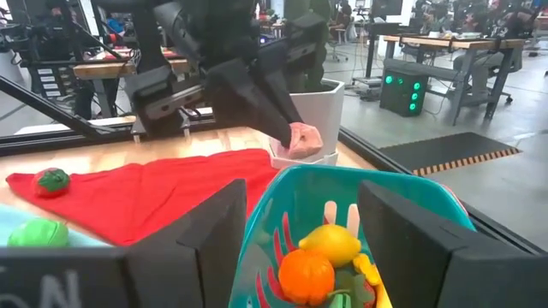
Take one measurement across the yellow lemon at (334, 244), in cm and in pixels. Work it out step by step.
True size ≈ 5.0 cm
Edge pixels: (312, 232), (357, 256)
Size in pixels = √((357 - 312)² + (256 - 232)²) = 51 px
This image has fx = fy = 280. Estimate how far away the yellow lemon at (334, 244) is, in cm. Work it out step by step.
Depth = focal length · true size / size in pixels = 280 · 5.0 / 51 = 27.5 cm
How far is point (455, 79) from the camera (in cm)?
295.3
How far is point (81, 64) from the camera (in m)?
1.73
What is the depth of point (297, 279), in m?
0.24
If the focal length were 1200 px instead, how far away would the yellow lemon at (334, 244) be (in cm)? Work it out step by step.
Depth = focal length · true size / size in pixels = 1200 · 5.0 / 51 = 117.6 cm
